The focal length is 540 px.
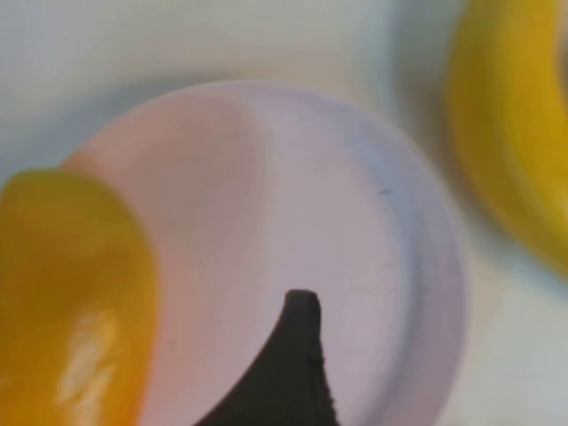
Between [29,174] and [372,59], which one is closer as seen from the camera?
[29,174]

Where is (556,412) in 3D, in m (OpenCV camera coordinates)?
(0.124, 0.084, 0.244)

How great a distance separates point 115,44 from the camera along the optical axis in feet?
0.722

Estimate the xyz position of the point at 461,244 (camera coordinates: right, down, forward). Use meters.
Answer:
(0.071, 0.008, 0.211)

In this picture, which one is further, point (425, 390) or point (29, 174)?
point (425, 390)

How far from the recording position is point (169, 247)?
0.226 meters

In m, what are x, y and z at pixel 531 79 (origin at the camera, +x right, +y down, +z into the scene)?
(0.087, -0.051, 0.189)

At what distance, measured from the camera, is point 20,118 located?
0.736 ft

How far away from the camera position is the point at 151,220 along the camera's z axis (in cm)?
22.3

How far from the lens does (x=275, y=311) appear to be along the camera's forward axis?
9.04 inches

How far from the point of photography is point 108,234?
0.179 metres

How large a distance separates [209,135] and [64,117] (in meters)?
0.060

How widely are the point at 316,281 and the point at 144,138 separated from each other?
9.2cm

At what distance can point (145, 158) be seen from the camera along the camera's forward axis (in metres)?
0.217

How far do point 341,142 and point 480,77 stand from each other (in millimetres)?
56

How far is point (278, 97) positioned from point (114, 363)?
0.378 ft

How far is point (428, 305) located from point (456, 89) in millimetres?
88

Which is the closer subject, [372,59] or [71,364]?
[71,364]

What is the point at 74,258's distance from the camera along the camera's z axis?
173 mm

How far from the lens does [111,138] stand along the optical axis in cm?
20.7
